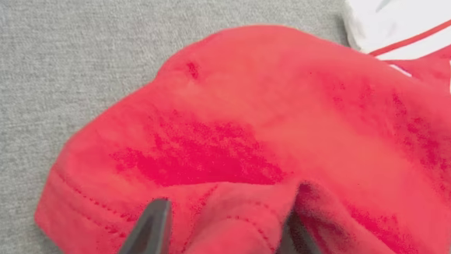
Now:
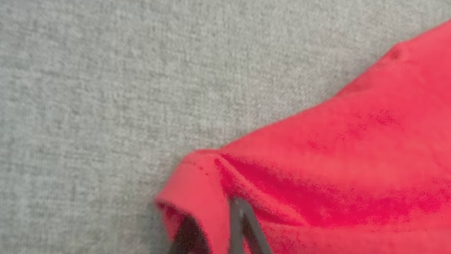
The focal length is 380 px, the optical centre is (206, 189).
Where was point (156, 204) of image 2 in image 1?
moved
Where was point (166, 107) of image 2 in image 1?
out of view
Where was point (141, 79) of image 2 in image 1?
out of view
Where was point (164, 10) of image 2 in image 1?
out of view
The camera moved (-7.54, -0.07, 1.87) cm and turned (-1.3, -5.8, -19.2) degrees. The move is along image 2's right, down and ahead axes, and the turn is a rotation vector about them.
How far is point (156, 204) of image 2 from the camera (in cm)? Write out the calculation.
Match in image 1: it moved, so can't triangulate
Estimated depth ≈ 9.4 cm
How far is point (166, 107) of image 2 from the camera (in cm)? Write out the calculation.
Match in image 1: out of view, so can't triangulate
Estimated depth ≈ 10.3 cm
